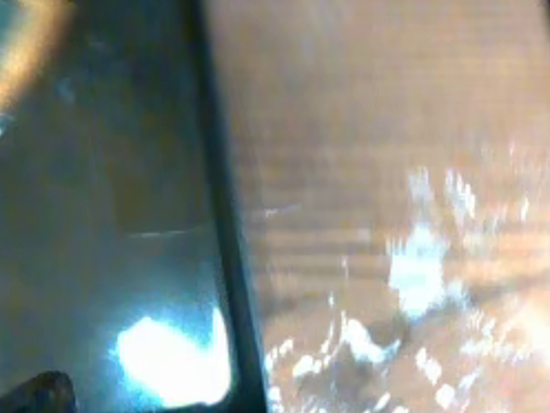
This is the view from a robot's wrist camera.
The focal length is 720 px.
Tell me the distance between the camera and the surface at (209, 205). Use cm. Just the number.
23.4
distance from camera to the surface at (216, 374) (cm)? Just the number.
24.6
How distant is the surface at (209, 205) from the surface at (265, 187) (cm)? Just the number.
1.9
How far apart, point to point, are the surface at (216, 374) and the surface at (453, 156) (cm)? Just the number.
10.7
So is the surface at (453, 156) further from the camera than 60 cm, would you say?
No.
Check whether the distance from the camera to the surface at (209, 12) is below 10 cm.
No.
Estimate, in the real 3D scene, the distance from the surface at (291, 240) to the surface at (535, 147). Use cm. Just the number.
9.1
